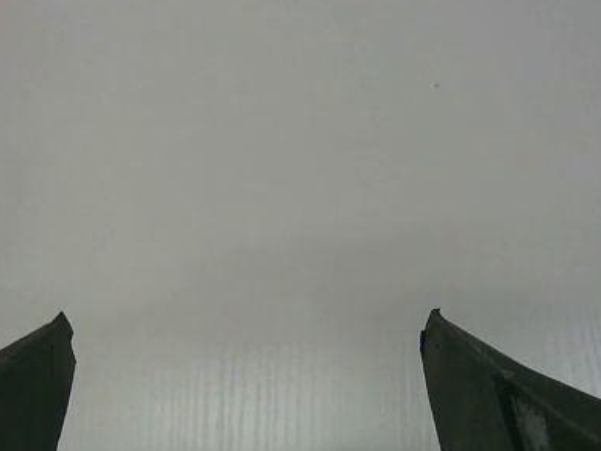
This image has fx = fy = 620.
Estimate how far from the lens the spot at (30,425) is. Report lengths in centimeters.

11.7

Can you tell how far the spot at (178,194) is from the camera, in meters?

0.325

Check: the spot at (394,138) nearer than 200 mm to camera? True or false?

False

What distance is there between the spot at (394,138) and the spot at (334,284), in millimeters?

78

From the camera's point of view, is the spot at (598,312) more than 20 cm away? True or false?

True

